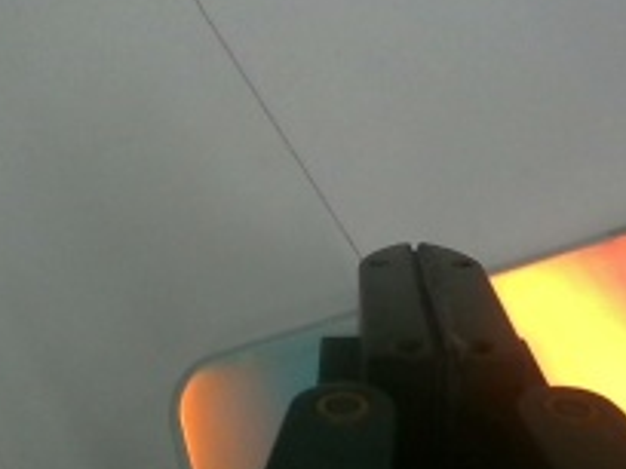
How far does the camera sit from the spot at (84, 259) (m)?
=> 0.158 m
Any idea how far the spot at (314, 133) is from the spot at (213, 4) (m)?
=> 0.043 m
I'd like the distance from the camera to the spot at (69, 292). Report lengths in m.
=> 0.157 m
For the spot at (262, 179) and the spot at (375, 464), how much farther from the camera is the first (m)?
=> 0.094 m
